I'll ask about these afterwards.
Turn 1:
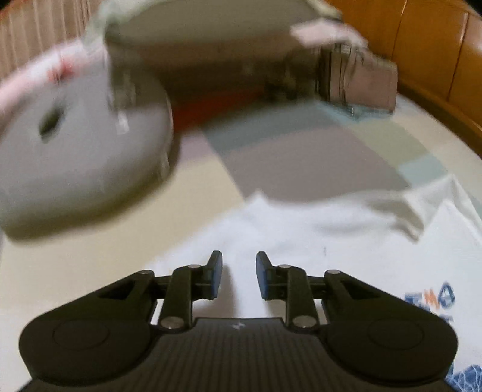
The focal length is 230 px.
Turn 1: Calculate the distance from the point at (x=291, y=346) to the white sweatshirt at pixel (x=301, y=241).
14.6 cm.
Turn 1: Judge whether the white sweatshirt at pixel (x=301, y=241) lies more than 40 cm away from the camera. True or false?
False.
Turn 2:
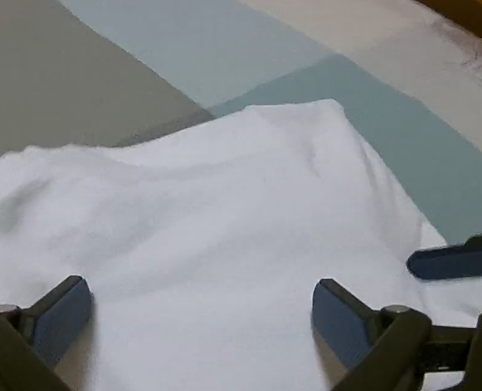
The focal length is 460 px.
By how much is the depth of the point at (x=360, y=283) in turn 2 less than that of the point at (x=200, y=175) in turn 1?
8.0 cm.
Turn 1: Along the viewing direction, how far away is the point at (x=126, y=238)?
20.2 cm.
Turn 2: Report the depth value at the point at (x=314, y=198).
21.4 cm.
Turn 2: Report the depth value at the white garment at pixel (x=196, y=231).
17.9 cm.
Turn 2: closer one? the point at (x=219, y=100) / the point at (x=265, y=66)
The point at (x=219, y=100).
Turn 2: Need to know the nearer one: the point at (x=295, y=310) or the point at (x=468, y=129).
The point at (x=295, y=310).
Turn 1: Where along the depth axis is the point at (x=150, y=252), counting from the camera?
19.2 cm.
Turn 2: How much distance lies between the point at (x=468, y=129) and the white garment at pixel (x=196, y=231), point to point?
30.3 cm.
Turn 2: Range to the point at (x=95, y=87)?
28.2 cm.
